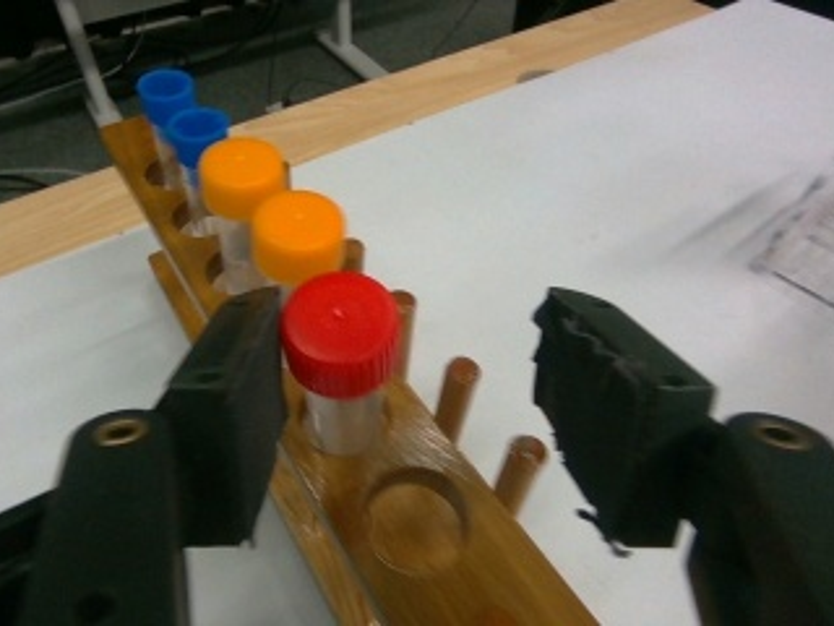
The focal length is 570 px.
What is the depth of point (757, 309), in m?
0.274
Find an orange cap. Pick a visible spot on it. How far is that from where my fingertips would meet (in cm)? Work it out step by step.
Where the fingertips would meet: pixel (407, 351), depth ≈ 11.4 cm
Orange cap: pixel (243, 168), depth ≈ 13.8 cm
Ahead = object depth - fingertip depth = 13.8 - 11.4 = 2.4 cm
Right of the fingertips ≈ -3.8 cm
Down from the fingertips ≈ -4.3 cm
Straight-line distance = √(ahead² + right² + down²) = √(2.4² + (-3.8)² + (-4.3)²) = 6.2 cm
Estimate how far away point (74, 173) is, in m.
1.389
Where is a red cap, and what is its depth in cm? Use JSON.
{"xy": [337, 322], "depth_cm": 9.2}
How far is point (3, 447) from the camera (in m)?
0.228
